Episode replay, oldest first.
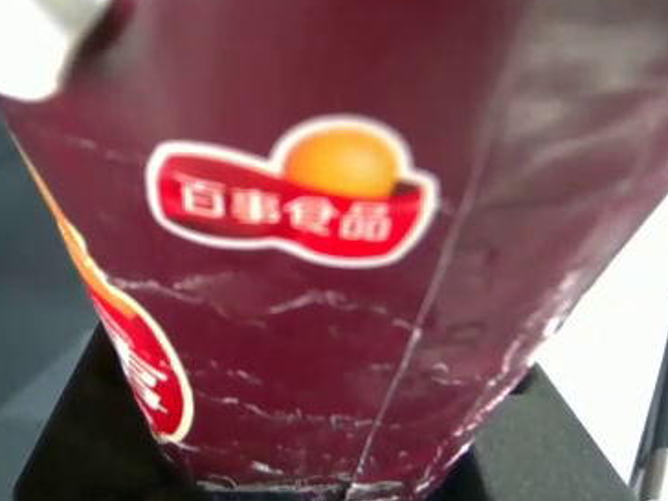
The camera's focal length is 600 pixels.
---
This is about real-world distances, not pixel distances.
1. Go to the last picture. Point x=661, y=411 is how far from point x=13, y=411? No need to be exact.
Looks like 47cm.
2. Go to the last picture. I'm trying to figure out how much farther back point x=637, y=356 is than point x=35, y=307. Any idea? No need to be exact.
By about 21cm.
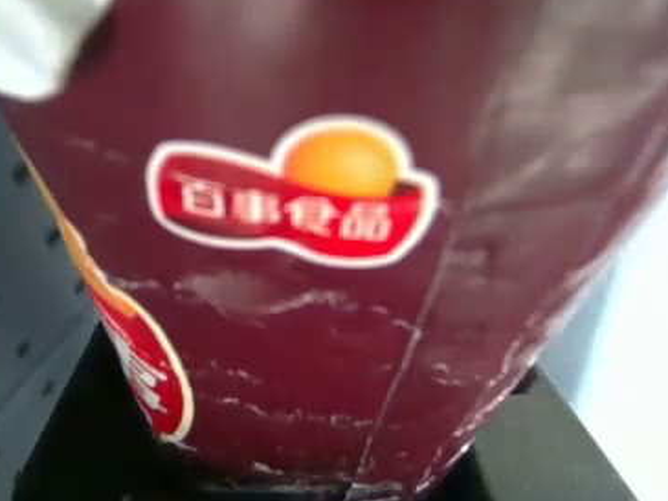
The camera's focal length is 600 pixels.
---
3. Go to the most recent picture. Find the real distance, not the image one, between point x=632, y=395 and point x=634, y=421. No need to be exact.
Around 1cm.
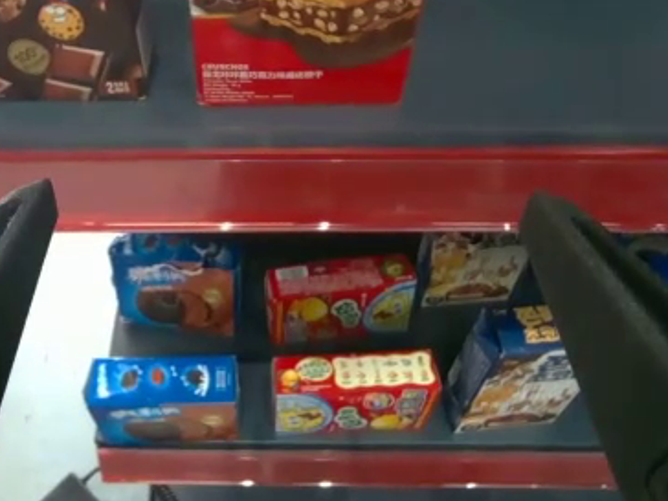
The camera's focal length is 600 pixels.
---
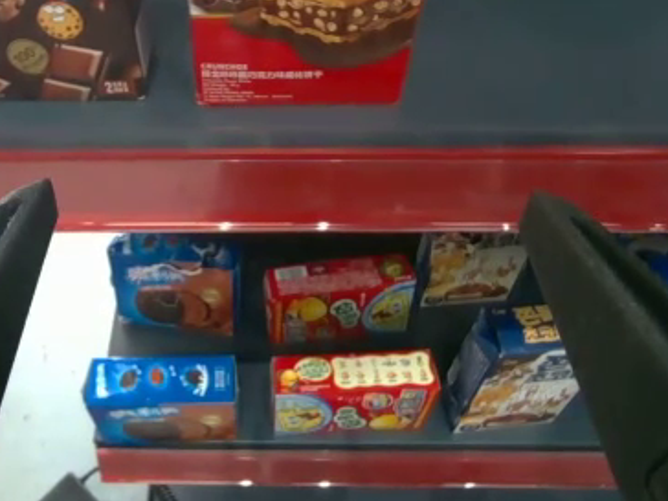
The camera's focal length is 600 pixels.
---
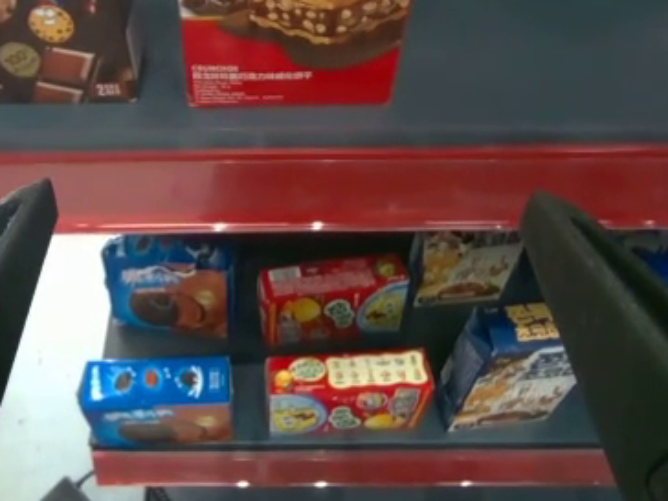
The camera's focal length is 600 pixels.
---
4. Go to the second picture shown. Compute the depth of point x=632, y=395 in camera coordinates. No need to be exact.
The camera is 25cm from point x=632, y=395.
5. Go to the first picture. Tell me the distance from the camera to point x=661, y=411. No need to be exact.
The depth is 51cm.
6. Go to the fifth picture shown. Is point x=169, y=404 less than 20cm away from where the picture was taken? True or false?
False
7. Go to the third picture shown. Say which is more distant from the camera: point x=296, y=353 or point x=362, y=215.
Point x=296, y=353.
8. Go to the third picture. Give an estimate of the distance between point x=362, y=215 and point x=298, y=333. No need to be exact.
Straight line: 31cm.
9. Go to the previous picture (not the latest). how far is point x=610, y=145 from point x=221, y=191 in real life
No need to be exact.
Somewhere around 17cm.
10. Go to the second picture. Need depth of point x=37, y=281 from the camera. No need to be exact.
Around 16cm.
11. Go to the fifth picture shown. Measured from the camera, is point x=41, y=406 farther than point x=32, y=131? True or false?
True
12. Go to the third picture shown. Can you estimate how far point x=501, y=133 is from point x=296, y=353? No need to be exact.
Looks like 35cm.
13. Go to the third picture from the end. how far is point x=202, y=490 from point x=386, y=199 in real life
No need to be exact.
Around 65cm.
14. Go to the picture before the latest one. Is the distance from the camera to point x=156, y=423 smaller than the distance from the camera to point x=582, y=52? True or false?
False
